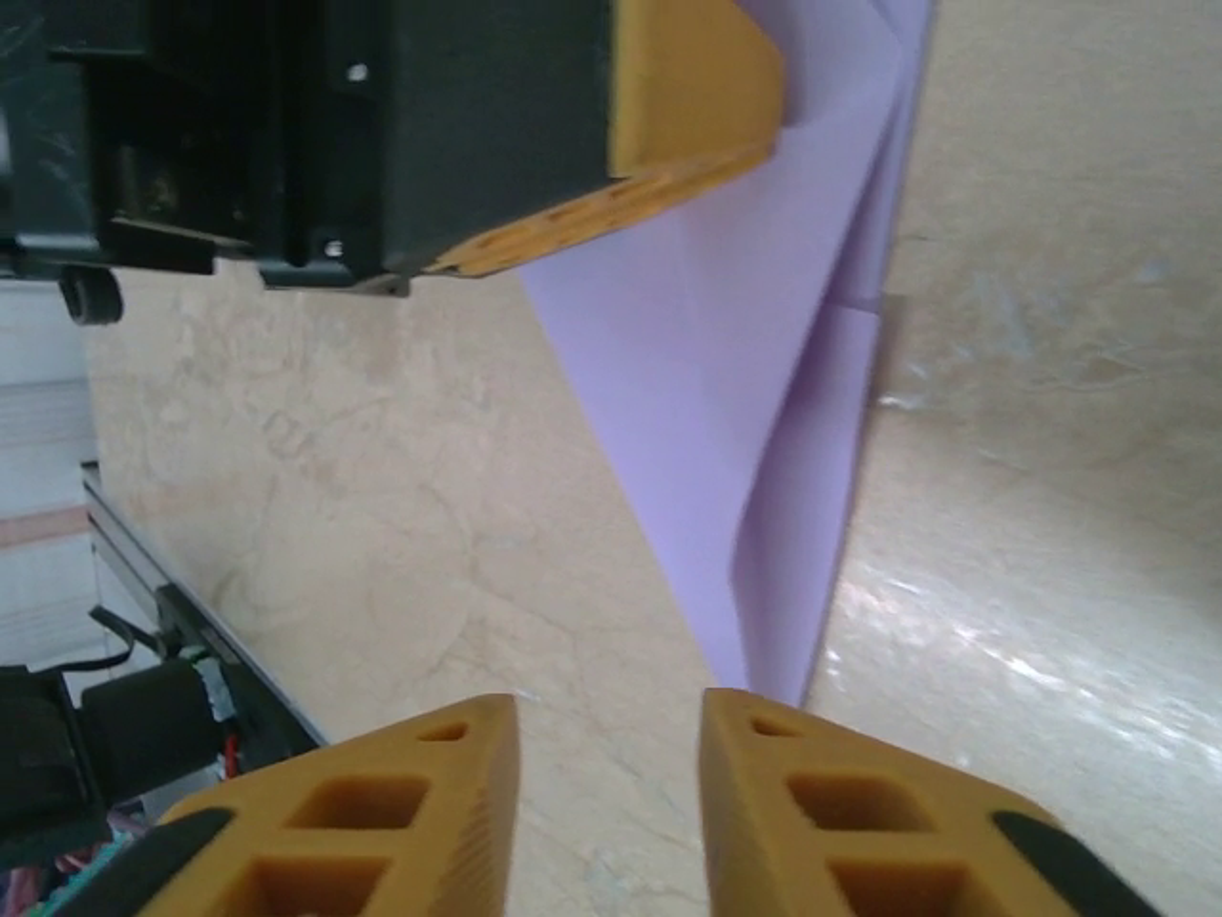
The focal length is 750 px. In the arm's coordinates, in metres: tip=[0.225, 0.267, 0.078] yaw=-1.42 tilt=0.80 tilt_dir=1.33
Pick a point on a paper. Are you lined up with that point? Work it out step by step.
Paper: at (715, 325)
Spot straight below the gripper: (862, 585)
Gap right in the image ~ -0.035 m
Gap up in the image ~ 0.048 m
Image right, in the arm's axes = (cos(yaw), sin(yaw)) = (cos(-1.42), sin(-1.42)) = (0.150, -0.989)
Image up, in the arm's axes = (-sin(yaw), cos(yaw)) = (0.989, 0.150)
Move = gap right * image right + gap up * image up = -0.035 * (0.150, -0.989) + 0.048 * (0.989, 0.150) = (0.042, 0.042) m
Target = tip + move = (0.225, 0.267) + (0.042, 0.042) = (0.267, 0.309) m
Length of the move = sqrt(0.042**2 + 0.042**2) = 0.059 m
Lined up (within 0.02 m)? 0.059 >= 0.02, so no
